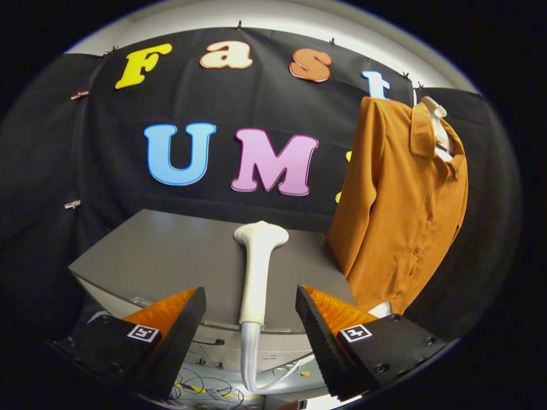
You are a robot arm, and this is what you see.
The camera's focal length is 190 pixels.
In terms of distance from the camera, by what margin does the spot at (107, 195) exceed the rust-orange button-up shirt located at (400, 205)?
A. 0.358 metres B. 0.107 metres C. 0.059 metres D. 0.196 metres
A
Would you say the grey tabletop located at (170, 257) sits under 0.2 metres away from the camera?
A. Yes B. No
B
How long would a straight line from the grey tabletop located at (170, 257) to the spot at (215, 255) be?
A. 0.444 metres B. 0.093 metres C. 0.203 metres D. 0.042 metres
B
